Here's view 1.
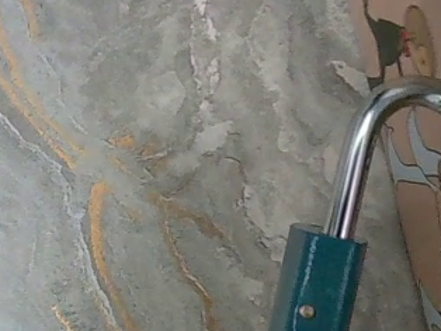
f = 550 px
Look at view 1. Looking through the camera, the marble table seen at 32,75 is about 4.9 in away.
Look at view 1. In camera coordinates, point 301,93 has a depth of 5.0 in.
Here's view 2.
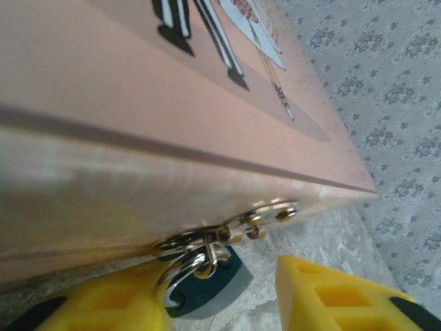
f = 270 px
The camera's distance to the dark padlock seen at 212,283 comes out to 3.1 in.
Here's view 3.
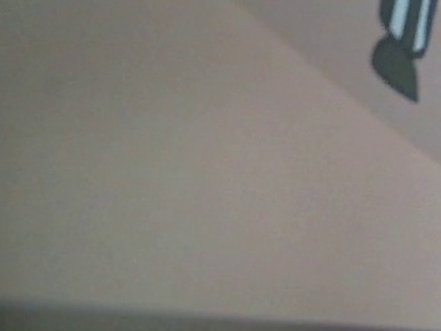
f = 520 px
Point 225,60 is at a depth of 2.3 in.
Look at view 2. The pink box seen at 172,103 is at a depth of 1.9 in.
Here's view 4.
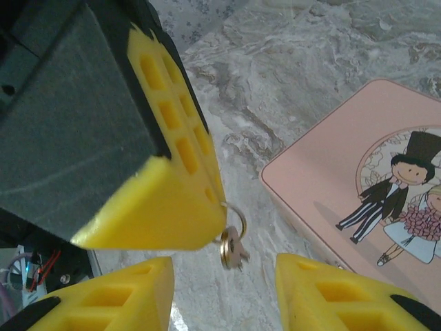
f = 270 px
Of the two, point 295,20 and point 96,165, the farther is point 295,20.
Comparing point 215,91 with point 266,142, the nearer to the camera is point 266,142.
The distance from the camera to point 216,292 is 12.4 in.
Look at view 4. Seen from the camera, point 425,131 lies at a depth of 9.5 in.
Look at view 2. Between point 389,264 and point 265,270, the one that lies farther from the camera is point 389,264.
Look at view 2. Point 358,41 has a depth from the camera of 20.5 in.
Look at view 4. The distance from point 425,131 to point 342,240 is 5.0 in.
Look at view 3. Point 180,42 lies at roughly 2.1 in from the camera.
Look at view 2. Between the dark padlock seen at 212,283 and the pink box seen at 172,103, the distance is 2.2 in.
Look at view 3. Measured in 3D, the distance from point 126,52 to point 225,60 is 0.5 in.
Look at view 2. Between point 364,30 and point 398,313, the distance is 23.3 in.
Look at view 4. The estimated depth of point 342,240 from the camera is 8.6 in.
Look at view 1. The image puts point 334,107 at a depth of 5.0 in.
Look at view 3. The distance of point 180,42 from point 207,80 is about 0.2 in.
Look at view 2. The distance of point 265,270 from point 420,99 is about 19.4 in.
